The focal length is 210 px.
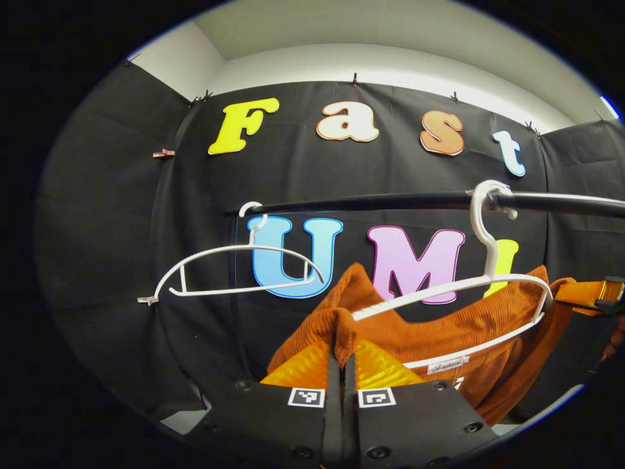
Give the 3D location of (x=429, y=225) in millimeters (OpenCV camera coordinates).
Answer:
(386, -36, 613)

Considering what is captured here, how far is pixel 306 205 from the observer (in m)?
0.285

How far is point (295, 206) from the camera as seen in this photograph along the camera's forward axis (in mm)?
302

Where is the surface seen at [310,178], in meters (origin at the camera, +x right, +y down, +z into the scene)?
(-0.012, -0.223, 0.711)

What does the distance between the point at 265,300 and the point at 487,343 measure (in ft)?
2.212

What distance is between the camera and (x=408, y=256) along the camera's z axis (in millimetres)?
612

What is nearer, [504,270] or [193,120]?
[504,270]

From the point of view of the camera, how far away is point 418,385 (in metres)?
0.056

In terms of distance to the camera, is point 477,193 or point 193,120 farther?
point 193,120

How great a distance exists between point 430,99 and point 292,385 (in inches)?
43.40

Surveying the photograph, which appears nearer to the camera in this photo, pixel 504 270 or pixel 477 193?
pixel 477 193

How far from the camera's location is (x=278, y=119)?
2.392ft

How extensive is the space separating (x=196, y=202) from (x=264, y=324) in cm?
59.9

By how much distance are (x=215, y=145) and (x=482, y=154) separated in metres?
1.131

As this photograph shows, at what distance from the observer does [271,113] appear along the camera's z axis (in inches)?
28.89

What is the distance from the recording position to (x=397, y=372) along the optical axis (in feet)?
0.250

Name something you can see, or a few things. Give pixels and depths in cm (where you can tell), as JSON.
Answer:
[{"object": "white hanger", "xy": [486, 280]}, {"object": "rust-orange ribbed garment", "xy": [446, 339], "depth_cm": 14.7}, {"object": "dark rail", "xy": [420, 202], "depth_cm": 17.3}]

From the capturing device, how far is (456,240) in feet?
1.912
